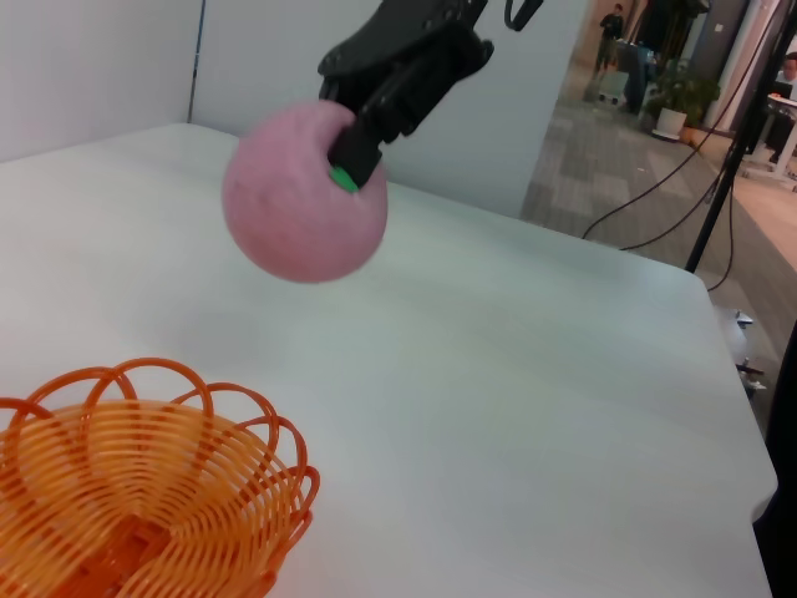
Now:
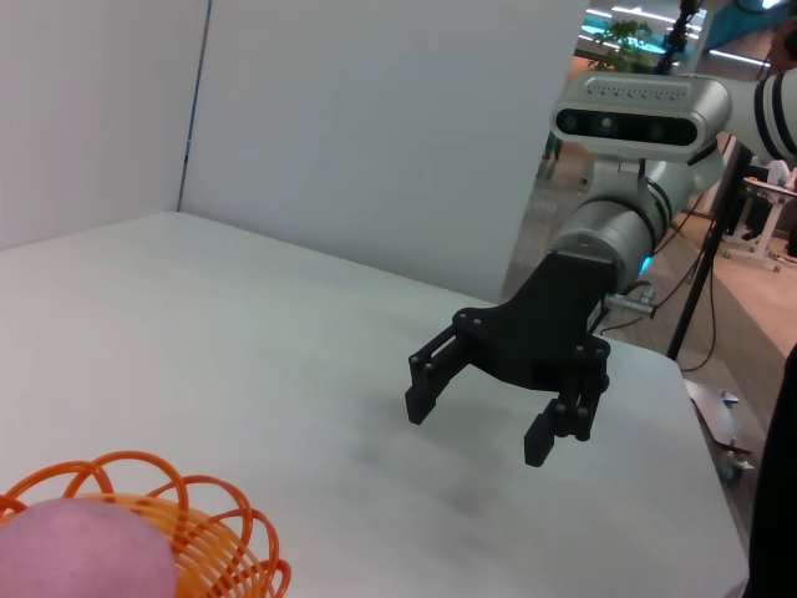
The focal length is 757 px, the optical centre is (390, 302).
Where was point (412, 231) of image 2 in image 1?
[431, 142]
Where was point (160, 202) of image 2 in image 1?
[169, 112]
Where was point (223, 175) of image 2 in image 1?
[234, 83]
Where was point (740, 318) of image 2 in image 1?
[757, 239]
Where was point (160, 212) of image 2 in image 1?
[169, 123]
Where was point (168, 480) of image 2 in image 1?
[192, 387]
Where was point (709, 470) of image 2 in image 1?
[736, 384]
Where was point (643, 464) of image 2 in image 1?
[669, 377]
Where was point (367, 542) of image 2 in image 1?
[394, 451]
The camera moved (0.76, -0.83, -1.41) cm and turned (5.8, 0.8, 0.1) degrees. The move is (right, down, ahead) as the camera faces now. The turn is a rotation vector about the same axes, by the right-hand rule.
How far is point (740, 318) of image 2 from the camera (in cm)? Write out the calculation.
Same point in image 1: (757, 239)
Lens distortion: small
Corrected for the turn = (757, 239) rotated by (-5.8, -0.8, -0.1) degrees = (743, 315)
Disparity in x = 743 - 740 = 3 px, too small to triangulate
Depth by eye: about 346.2 cm
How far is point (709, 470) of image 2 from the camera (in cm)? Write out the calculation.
Same point in image 1: (736, 384)
Lens distortion: small
Corrected for the turn = (736, 384) rotated by (-5.8, -0.8, -0.1) degrees = (729, 461)
Disparity in x = 729 - 709 = 20 px
Pixels from centre = 729 - 390 = 339 px
Depth = (focal length * move right - pixels from centre * move ahead) / disparity = (757 * 0.76 - 339 * (-1.41)) / 20 = (575.32 - (-477.99)) / 20 = 1053.31 / 20 = 52.7 cm
